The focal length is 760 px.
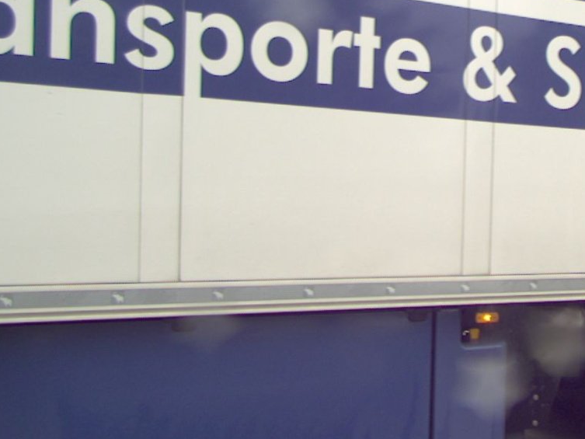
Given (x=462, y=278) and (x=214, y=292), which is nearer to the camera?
(x=214, y=292)

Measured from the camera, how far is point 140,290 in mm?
2561

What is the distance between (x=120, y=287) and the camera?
2.55 metres

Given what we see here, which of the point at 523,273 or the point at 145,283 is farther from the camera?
the point at 523,273

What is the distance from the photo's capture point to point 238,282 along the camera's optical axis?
8.80 feet

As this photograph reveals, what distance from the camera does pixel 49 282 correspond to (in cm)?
247

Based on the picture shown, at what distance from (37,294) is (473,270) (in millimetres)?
1544

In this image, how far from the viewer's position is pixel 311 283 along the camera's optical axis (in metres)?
2.77

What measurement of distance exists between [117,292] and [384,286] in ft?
3.09

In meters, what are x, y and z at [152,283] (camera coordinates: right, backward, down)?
(-0.44, -2.58, 0.20)

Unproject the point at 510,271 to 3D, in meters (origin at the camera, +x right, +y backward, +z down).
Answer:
(0.88, -3.00, 0.20)

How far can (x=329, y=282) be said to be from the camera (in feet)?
9.16

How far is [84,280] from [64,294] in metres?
0.07

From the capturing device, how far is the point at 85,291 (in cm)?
251

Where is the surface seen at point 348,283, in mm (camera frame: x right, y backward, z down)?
(212, -2814, 225)

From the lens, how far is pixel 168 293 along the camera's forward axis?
2618mm

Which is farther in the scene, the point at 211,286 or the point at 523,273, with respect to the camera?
the point at 523,273

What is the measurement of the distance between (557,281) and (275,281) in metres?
1.20

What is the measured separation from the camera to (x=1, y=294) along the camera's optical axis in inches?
96.7

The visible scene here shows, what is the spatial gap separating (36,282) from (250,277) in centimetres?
66

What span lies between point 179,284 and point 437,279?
0.97 metres
